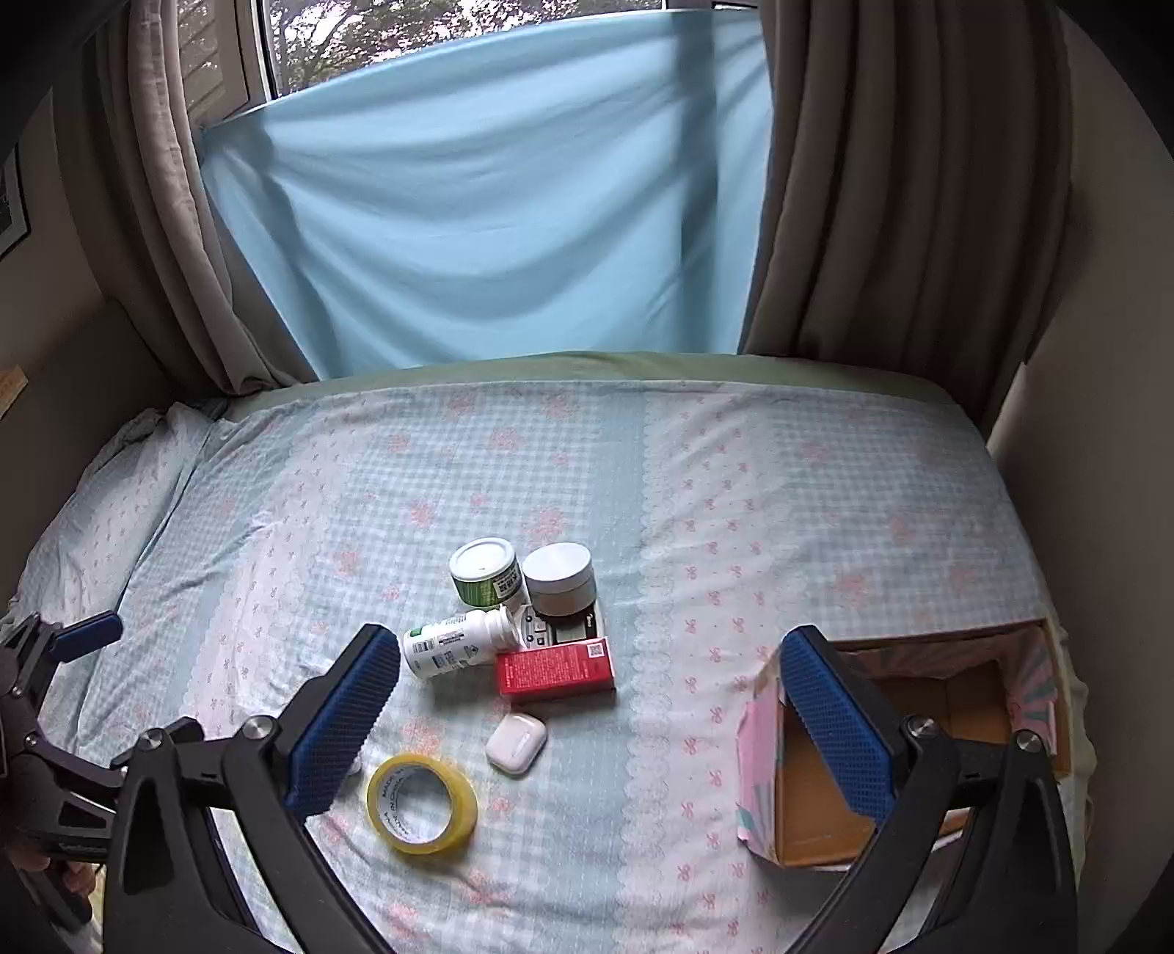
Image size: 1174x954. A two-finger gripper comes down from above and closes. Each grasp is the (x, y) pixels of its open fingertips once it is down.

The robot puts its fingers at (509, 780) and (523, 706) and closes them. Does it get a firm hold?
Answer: No

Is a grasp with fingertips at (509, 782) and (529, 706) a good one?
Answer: No

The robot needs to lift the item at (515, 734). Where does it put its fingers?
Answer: [[488, 727], [546, 758]]

